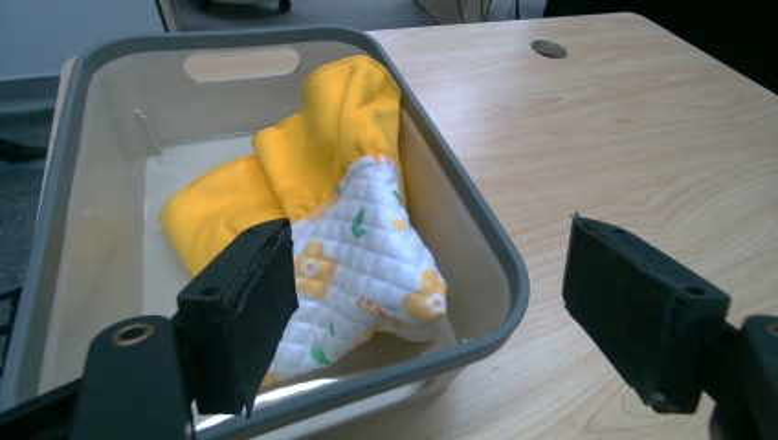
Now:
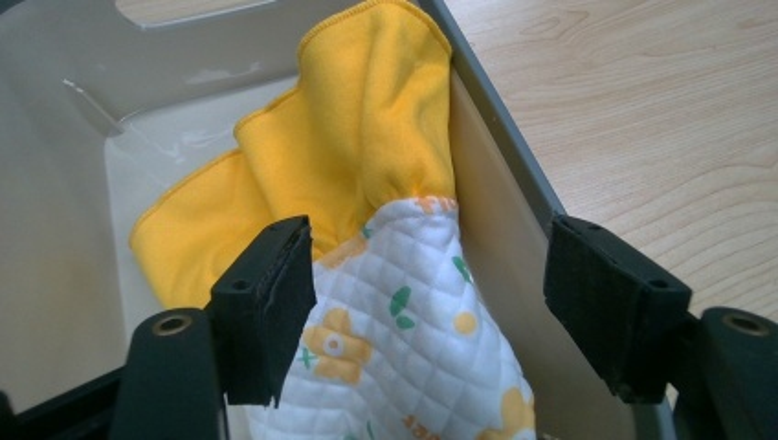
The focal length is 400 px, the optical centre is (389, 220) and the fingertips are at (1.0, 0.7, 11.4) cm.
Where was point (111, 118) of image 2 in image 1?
[157, 142]
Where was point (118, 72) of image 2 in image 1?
[172, 109]
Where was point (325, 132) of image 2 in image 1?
[316, 131]
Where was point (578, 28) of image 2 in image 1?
[503, 115]
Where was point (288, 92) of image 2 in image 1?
[292, 117]
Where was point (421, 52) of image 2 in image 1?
[380, 89]
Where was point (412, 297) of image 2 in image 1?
[365, 214]
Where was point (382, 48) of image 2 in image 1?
[356, 80]
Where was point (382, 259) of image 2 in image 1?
[348, 200]
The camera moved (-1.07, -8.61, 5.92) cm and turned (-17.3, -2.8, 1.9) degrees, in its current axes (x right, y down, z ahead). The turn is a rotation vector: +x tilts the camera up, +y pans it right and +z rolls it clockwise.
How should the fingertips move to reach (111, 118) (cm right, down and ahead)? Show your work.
In image 1: (157, 142)
Lens distortion: small
Corrected for the turn = (157, 142) rotated by (17.3, 2.8, -1.9) degrees = (154, 17)
Disparity in y = 17 − 118 = -101 px
Pixels from centre = 17 − 220 = -203 px
Depth = (focal length × move down − pixels from centre × move ahead) / disparity = (400 × (-8.61) − (-203) × 5.92) / (-101) = (-3444 − (-1201.76)) / (-101) = -2242.24 / (-101) = 22.2 cm
Right of the camera ≈ -15.6 cm
Down from the camera ≈ -5.7 cm
Offset = (right, down, depth) − fingertips = (-15.6, -5.7, 22.2) − (1.0, 0.7, 11.4) = (-16.6, -6.4, 10.8) cm
Between the fingers? no
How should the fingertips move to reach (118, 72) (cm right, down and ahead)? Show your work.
In image 1: (172, 109)
Lens distortion: small
Corrected for the turn = (172, 109) rotated by (17.3, 2.8, -1.9) degrees = (163, -24)
Disparity in y = -24 − 72 = -96 px
Pixels from centre = -24 − 220 = -244 px
Depth = (focal length × move down − pixels from centre × move ahead) / disparity = (400 × (-8.61) − (-244) × 5.92) / (-96) = (-3444 − (-1444.48)) / (-96) = -1999.52 / (-96) = 20.8 cm
Right of the camera ≈ -14.3 cm
Down from the camera ≈ -7.8 cm
Offset = (right, down, depth) − fingertips = (-14.3, -7.8, 20.8) − (1.0, 0.7, 11.4) = (-15.3, -8.5, 9.4) cm
Between the fingers? no
